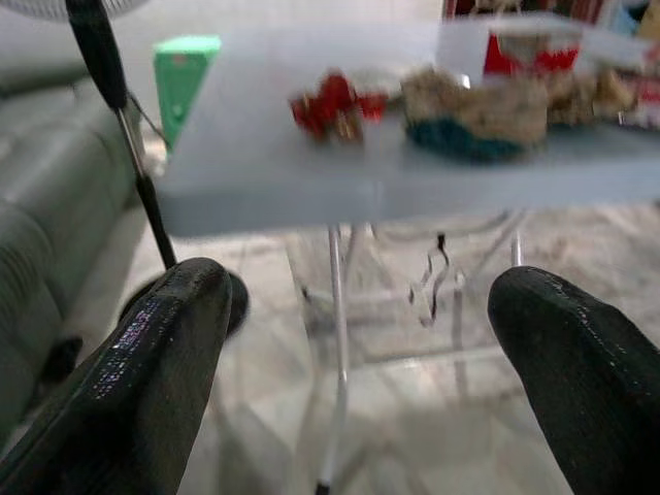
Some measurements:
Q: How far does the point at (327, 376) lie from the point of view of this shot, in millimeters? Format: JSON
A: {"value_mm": 1014}
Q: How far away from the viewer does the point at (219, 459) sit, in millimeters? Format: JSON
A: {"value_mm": 865}
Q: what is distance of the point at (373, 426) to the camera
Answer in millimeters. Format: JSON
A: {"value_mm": 912}
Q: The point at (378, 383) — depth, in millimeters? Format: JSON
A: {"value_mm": 997}
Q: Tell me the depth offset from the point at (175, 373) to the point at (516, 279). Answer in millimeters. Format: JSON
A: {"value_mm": 26}
